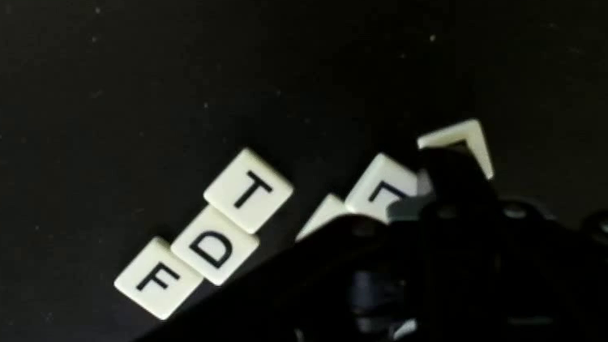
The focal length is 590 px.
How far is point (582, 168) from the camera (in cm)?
18.2
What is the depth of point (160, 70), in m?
0.163
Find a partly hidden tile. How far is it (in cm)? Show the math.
Position in the image: (156, 280)
Endpoints: (137, 302), (178, 258)
Apparent span = √((178 − 137)² + (302 − 258)²) = 60 px
Real span ≈ 1.9 cm
Depth = focal length × real span / apparent span = 590 × 1.9 / 60 = 18.7 cm
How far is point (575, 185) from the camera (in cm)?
18.3
